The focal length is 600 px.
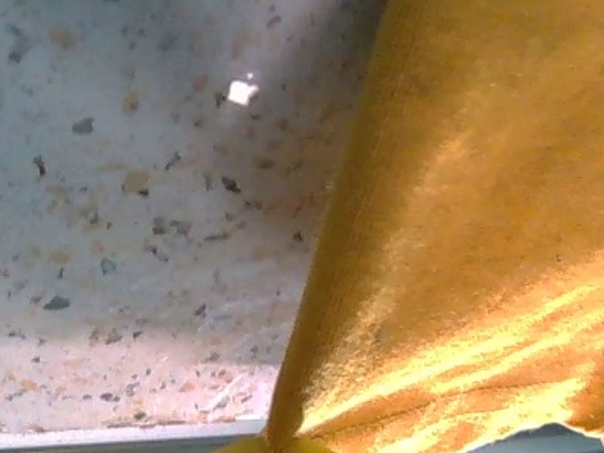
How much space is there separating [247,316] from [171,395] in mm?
25

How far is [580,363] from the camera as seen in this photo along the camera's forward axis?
14.3cm

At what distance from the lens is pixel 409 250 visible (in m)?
0.094

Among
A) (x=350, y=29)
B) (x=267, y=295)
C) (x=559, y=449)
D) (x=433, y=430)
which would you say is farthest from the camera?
(x=559, y=449)

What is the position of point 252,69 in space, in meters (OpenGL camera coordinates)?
(-0.006, 0.020, -0.076)

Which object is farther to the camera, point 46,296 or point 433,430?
point 433,430

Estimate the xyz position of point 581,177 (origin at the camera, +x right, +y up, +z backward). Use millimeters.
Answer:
(48, 8, -105)

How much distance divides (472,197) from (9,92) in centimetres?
6.8

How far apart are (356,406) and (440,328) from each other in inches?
0.85

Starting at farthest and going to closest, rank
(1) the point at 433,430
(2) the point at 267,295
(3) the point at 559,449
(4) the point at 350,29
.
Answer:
(3) the point at 559,449
(1) the point at 433,430
(2) the point at 267,295
(4) the point at 350,29

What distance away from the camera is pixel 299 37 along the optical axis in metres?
0.075

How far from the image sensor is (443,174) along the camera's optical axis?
8.9 centimetres

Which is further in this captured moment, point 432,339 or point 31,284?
point 432,339

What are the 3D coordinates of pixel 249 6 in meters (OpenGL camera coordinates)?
(-0.006, 0.026, -0.070)

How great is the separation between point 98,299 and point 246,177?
31 millimetres

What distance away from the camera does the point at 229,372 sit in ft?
0.383

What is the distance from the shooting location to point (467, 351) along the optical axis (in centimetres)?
11.8

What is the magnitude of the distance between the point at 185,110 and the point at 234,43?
10 mm

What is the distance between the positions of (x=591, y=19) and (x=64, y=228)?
0.079 m

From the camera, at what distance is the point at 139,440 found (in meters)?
0.121

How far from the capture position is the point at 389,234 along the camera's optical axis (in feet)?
0.296

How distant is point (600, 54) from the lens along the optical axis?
91mm

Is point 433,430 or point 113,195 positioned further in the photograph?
point 433,430
